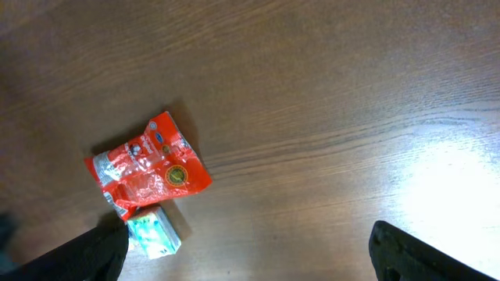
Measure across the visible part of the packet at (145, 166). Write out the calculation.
Actual span: about 9.2 cm
Edges: (129, 140), (165, 199)
Span in the image = sqrt((165 - 129)^2 + (199 - 140)^2) = 69 px
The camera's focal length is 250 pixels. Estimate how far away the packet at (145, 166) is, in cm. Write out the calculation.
Distance = focal length * actual span / span in the image = 250 * 9.2 / 69 = 33.3 cm
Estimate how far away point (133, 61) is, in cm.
31.6
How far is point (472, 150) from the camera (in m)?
0.277
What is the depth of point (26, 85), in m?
0.357
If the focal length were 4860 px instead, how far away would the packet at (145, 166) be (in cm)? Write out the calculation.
Distance = focal length * actual span / span in the image = 4860 * 9.2 / 69 = 648.0 cm
